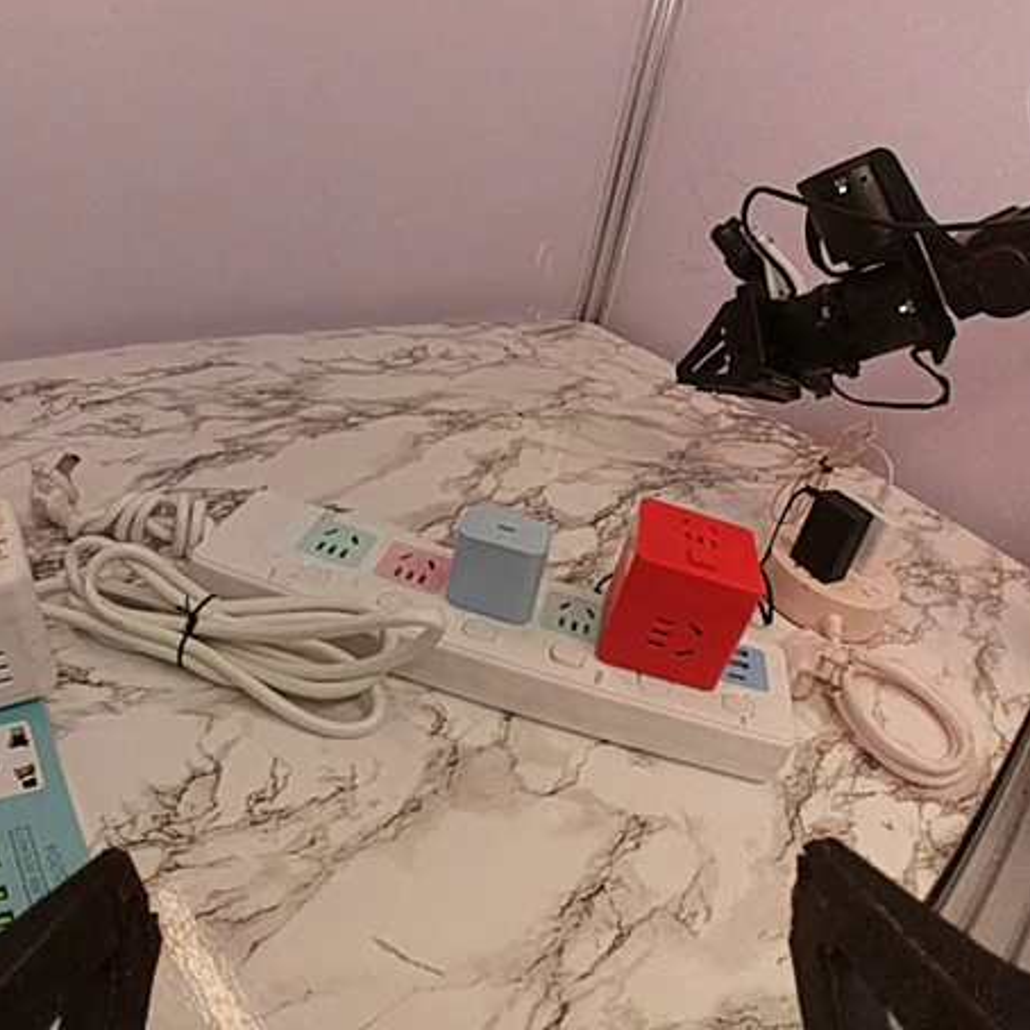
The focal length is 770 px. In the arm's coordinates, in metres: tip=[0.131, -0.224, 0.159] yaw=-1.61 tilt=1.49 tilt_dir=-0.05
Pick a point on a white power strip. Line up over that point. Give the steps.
White power strip: pixel (536, 668)
Spot straight below the gripper: below the image
Gap right in the image ≈ 0.054 m
Gap up in the image ≈ 0.197 m
Image right, in the arm's axes = (cos(yaw), sin(yaw)) = (cos(-1.61), sin(-1.61)) = (-0.039, -0.999)
Image up, in the arm's axes = (-sin(yaw), cos(yaw)) = (0.999, -0.039)
Move = gap right * image right + gap up * image up = 0.054 * (-0.039, -0.999) + 0.197 * (0.999, -0.039) = (0.195, -0.062) m
Goal = tip + move = (0.131, -0.224) + (0.195, -0.062) = (0.326, -0.286) m
Length of the move = sqrt(0.195^2 + (-0.062)^2) = 0.205 m
Already lined up (within 0.02 m)? 0.205 >= 0.02, so no
